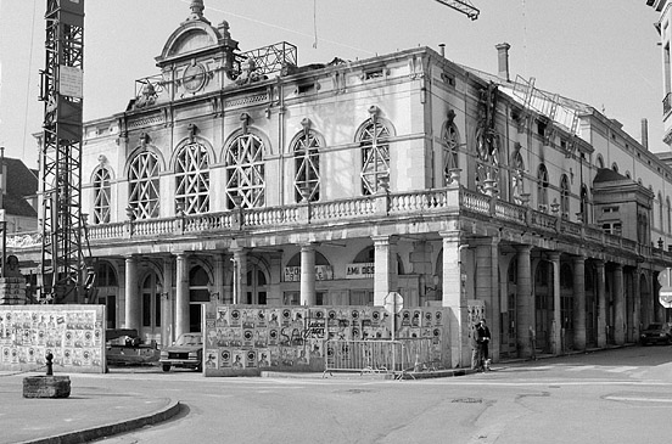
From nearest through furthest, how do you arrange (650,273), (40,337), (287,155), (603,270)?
(40,337)
(287,155)
(603,270)
(650,273)

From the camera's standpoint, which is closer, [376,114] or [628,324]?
[376,114]

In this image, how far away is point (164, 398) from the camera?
61.0ft

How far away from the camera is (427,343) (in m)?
28.9

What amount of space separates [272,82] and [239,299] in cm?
993

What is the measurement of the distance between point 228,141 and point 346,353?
15747mm

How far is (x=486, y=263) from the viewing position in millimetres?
33076

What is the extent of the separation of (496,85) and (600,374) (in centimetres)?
1586

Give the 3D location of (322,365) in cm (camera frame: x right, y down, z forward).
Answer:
(-47, 481, 2871)

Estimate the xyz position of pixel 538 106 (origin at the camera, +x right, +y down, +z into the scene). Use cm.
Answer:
(1338, -763, 5726)

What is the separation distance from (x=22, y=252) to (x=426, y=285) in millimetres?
23275

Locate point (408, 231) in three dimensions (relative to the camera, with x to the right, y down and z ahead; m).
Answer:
(2.63, 0.36, 31.30)

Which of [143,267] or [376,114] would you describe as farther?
[143,267]

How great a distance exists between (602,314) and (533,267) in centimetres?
744

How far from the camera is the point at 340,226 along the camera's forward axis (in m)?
32.9

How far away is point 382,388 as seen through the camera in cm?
2250

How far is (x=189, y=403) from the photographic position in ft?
60.7

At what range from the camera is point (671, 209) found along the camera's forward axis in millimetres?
70702

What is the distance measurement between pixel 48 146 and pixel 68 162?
2327mm

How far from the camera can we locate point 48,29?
130ft

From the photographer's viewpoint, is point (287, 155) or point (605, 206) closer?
point (287, 155)

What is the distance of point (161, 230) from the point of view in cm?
3940

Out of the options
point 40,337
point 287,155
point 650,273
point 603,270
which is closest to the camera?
point 40,337
